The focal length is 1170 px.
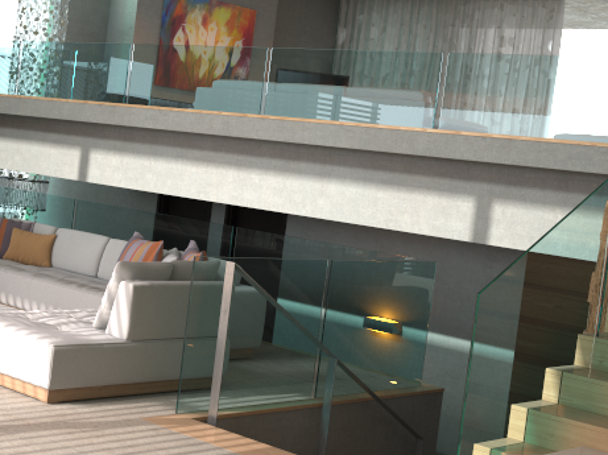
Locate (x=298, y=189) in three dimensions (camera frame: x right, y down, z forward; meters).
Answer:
(-0.05, -0.31, 9.49)

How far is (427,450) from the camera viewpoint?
9.26 metres

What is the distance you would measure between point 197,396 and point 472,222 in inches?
98.0

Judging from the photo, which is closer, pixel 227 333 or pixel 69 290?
pixel 227 333

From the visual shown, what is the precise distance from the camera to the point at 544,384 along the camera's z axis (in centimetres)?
615

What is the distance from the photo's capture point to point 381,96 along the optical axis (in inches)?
351

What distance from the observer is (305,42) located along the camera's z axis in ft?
58.9

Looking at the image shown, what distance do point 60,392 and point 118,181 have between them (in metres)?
4.15

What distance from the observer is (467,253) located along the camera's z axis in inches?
411

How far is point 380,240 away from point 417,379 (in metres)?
2.10

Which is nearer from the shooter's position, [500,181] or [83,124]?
[500,181]

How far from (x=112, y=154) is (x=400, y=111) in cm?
329

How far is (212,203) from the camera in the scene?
12.4 meters

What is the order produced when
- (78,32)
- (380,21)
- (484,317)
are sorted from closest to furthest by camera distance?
(484,317)
(78,32)
(380,21)

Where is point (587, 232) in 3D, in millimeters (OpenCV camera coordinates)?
(1479, 26, 6313)

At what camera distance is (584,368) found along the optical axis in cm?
650

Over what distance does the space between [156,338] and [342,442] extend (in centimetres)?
169

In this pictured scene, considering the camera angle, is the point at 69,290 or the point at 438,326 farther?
the point at 438,326

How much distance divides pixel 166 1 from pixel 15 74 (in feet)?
11.7

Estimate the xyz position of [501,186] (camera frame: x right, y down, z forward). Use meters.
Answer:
(1.38, -0.29, 8.37)

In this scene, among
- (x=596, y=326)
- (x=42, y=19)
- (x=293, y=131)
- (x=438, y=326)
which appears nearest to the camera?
(x=596, y=326)

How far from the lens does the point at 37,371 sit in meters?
6.90

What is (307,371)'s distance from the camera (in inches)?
320
